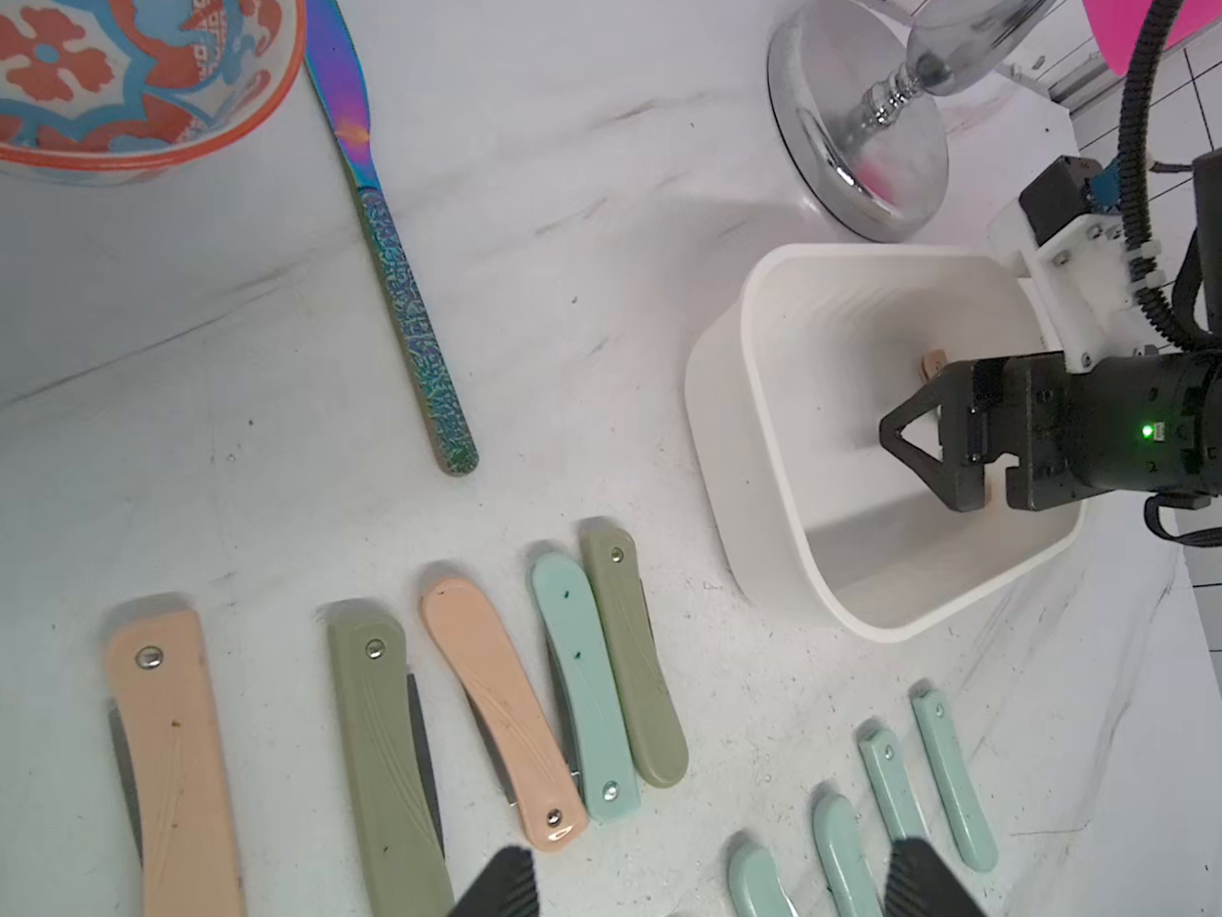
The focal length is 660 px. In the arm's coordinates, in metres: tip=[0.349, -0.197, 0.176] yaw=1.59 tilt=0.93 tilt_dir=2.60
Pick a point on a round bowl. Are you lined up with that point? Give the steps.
Round bowl: pixel (22, 41)
Spot straight below the gripper: (688, 869)
Error right in the picture ≈ -0.129 m
Error up in the picture ≈ 0.195 m
Picture right, in the arm's axes = (cos(yaw), sin(yaw)) = (cos(1.59), sin(1.59)) = (-0.019, 1.000)
Picture up, in the arm's axes = (-sin(yaw), cos(yaw)) = (-1.000, -0.019)
Move = error right × picture right + error up × picture up = -0.129 × (-0.019, 1.000) + 0.195 × (-1.000, -0.019) = (-0.193, -0.133) m
Goal = tip + move = (0.349, -0.197) + (-0.193, -0.133) = (0.156, -0.330) m
Length of the move = √((-0.193)² + (-0.133)²) = 0.234 m
Lined up (within 0.02 m)? 0.234 ≥ 0.02, so no
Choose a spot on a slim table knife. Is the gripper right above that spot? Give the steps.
Slim table knife: pixel (406, 301)
Spot straight below the gripper: (688, 869)
Error right in the picture ≈ -0.020 m
Error up in the picture ≈ 0.154 m
Picture right, in the arm's axes = (cos(yaw), sin(yaw)) = (cos(1.59), sin(1.59)) = (-0.019, 1.000)
Picture up, in the arm's axes = (-sin(yaw), cos(yaw)) = (-1.000, -0.019)
Move = error right × picture right + error up × picture up = -0.020 × (-0.019, 1.000) + 0.154 × (-1.000, -0.019) = (-0.154, -0.023) m
Goal = tip + move = (0.349, -0.197) + (-0.154, -0.023) = (0.195, -0.220) m
Length of the move = √((-0.154)² + (-0.023)²) = 0.156 m
Lined up (within 0.02 m)? 0.156 ≥ 0.02, so no
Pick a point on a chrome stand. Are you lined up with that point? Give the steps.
Chrome stand: pixel (853, 129)
Spot straight below the gripper: (688, 869)
Error right in the picture ≈ 0.218 m
Error up in the picture ≈ 0.337 m
Picture right, in the arm's axes = (cos(yaw), sin(yaw)) = (cos(1.59), sin(1.59)) = (-0.019, 1.000)
Picture up, in the arm's axes = (-sin(yaw), cos(yaw)) = (-1.000, -0.019)
Move = error right × picture right + error up × picture up = 0.218 × (-0.019, 1.000) + 0.337 × (-1.000, -0.019) = (-0.341, 0.212) m
Goal = tip + move = (0.349, -0.197) + (-0.341, 0.212) = (0.008, 0.015) m
Length of the move = √((-0.341)² + 0.212²) = 0.402 m
Lined up (within 0.02 m)? 0.402 ≥ 0.02, so no
